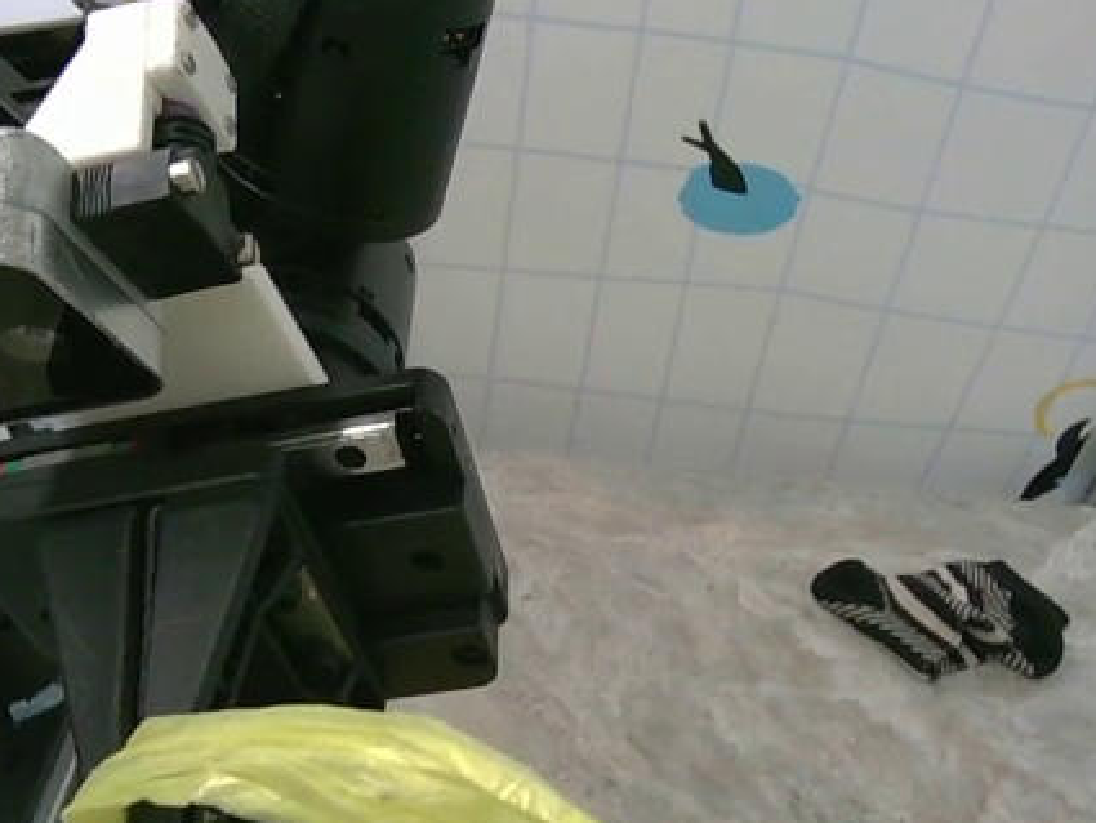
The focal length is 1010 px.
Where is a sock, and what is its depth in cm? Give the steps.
Position in the image: (903, 615)
Edge pixels: (844, 560), (980, 658)
Size in the image = sqrt((980 - 844)^2 + (658 - 560)^2) = 168 px
Real size: about 10.3 cm
Depth = focal length * real size / size in the image = 1010 * 10.3 / 168 = 61.9 cm
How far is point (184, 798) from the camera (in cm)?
13.2
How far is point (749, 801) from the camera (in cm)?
53.1
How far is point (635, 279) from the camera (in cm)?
73.7
